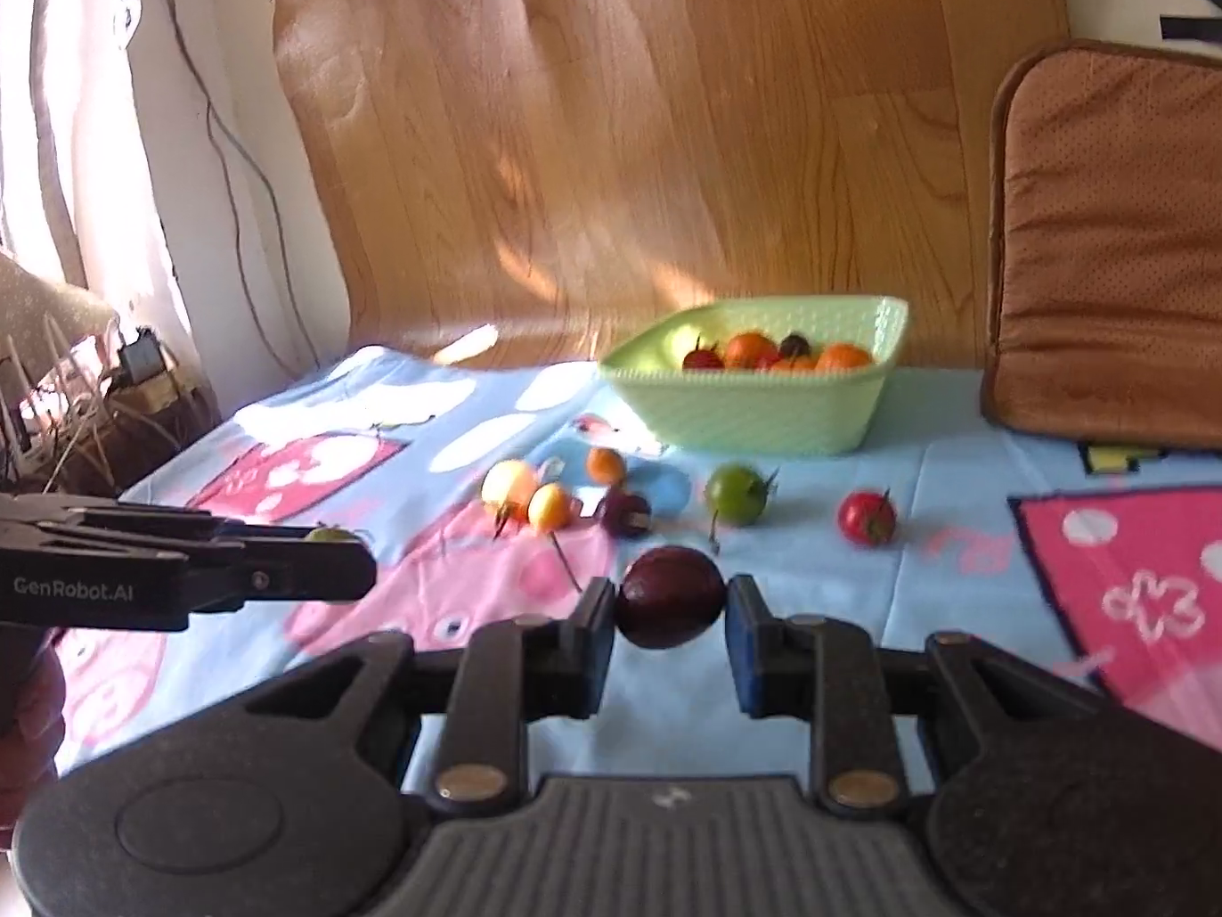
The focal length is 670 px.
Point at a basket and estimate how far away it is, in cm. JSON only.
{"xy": [738, 413], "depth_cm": 35.3}
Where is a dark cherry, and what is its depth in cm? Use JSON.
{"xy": [674, 593], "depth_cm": 13.7}
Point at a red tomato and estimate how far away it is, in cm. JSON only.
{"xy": [867, 521], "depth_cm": 26.4}
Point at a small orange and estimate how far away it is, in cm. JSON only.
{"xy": [833, 352], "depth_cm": 35.9}
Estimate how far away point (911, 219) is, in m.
0.451
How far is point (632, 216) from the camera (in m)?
0.536
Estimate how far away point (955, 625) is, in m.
0.221
